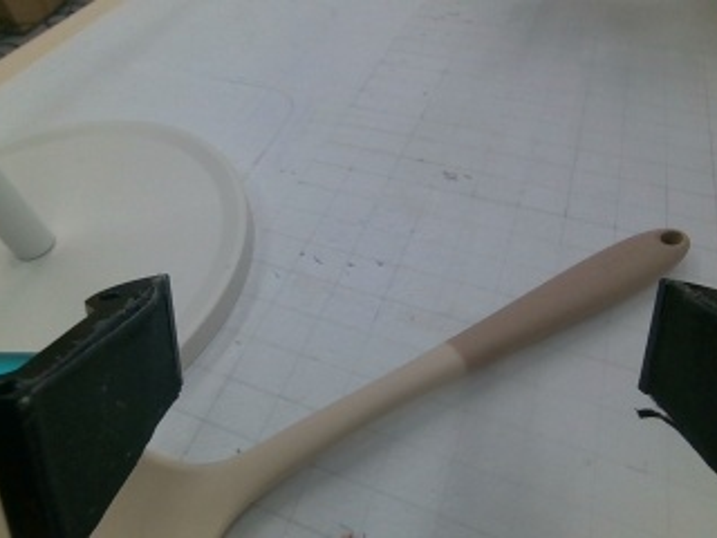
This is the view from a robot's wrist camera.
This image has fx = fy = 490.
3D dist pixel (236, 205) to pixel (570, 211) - 7 inches
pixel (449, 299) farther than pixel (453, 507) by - 2 inches
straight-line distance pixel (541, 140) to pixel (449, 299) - 5 inches
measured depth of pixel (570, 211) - 10 inches
